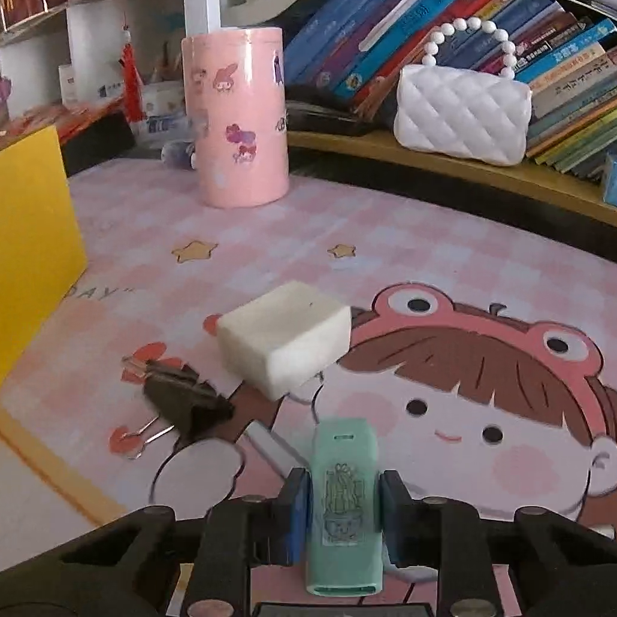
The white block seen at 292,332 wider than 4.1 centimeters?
Yes.

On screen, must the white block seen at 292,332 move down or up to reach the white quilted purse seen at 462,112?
Up.

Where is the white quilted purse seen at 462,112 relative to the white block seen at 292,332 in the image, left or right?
Right.

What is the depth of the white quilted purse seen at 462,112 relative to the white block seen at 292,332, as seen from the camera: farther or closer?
Farther.

